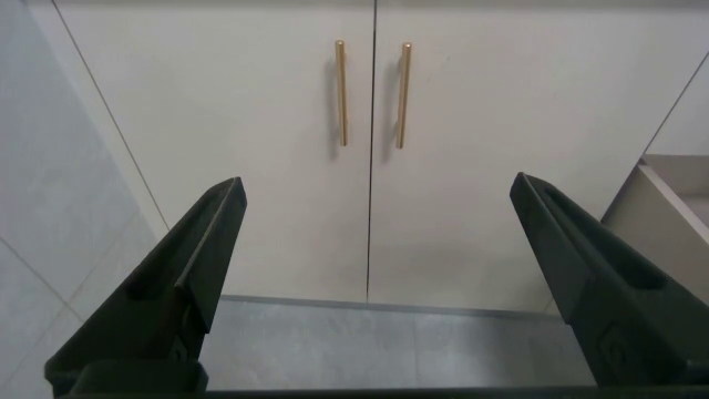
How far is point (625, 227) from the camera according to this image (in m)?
0.544

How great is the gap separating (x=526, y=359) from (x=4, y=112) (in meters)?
1.037

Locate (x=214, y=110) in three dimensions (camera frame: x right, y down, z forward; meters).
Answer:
(-0.194, -0.143, 0.506)

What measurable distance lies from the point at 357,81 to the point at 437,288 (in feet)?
1.567

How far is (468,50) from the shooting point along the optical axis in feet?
1.381

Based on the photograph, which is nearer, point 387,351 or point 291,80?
point 291,80

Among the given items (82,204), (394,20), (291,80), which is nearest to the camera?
(394,20)

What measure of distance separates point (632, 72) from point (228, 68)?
19.95 inches

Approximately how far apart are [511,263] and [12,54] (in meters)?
0.818

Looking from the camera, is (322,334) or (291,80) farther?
(322,334)

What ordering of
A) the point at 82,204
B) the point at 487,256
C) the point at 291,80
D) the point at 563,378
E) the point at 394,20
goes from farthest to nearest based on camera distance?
the point at 563,378
the point at 487,256
the point at 82,204
the point at 291,80
the point at 394,20

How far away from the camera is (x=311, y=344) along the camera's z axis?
33.80 inches

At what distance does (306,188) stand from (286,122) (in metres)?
0.125

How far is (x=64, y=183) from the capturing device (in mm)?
501

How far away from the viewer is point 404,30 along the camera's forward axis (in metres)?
0.413

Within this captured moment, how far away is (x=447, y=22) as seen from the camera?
0.403 m

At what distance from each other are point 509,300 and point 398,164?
438 millimetres

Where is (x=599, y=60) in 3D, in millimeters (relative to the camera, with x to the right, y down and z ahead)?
(302, -181, 415)

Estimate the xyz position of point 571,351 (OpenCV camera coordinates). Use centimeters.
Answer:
(53.2, 34.0, 83.7)

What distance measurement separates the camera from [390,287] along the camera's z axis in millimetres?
763

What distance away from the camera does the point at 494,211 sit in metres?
0.594

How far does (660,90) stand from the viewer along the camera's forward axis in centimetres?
43.3

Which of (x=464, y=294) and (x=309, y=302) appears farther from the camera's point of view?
(x=309, y=302)
